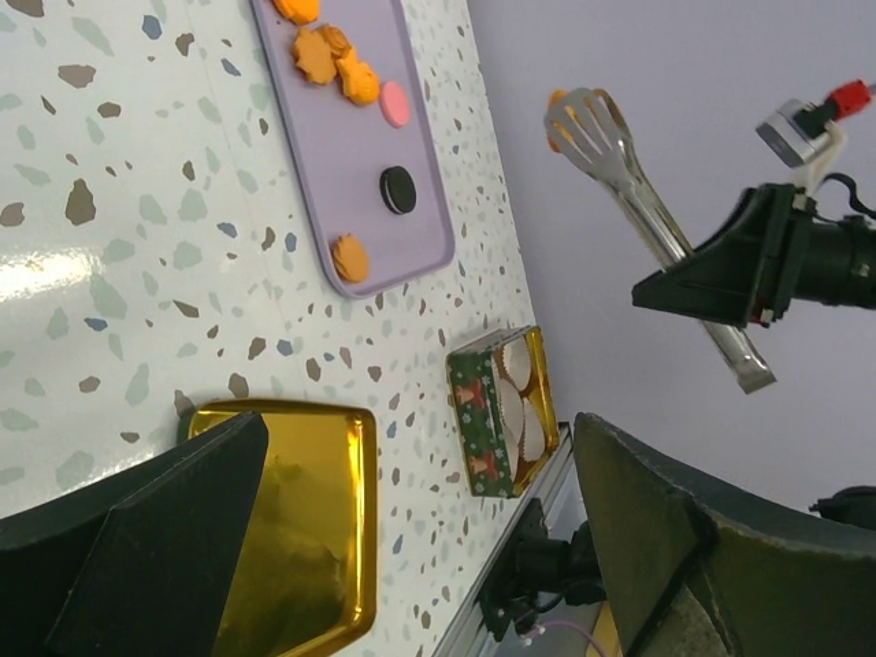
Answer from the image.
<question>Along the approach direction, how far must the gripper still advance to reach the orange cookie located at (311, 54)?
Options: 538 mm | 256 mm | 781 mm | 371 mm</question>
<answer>371 mm</answer>
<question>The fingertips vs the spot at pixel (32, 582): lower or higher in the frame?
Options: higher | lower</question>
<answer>higher</answer>
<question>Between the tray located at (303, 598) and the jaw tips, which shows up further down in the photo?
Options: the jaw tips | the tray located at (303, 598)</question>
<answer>the tray located at (303, 598)</answer>
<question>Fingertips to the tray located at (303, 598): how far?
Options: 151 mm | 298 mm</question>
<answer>298 mm</answer>
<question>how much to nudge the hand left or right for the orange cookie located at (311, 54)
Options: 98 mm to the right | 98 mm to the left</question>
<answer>98 mm to the left</answer>
